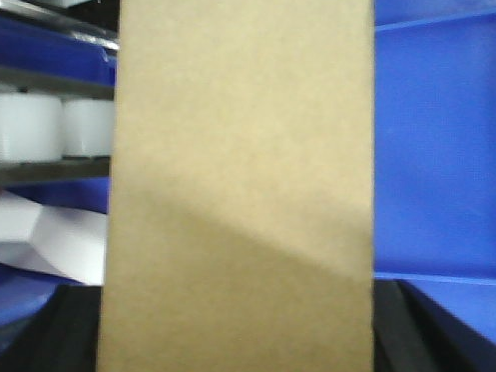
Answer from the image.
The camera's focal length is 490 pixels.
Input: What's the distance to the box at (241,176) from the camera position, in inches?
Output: 3.3 in
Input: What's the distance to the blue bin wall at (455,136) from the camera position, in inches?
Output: 10.2 in
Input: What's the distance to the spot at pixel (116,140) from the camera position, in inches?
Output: 3.4 in
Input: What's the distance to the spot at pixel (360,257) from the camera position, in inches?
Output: 3.4 in
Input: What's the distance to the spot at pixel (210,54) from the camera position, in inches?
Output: 3.4 in
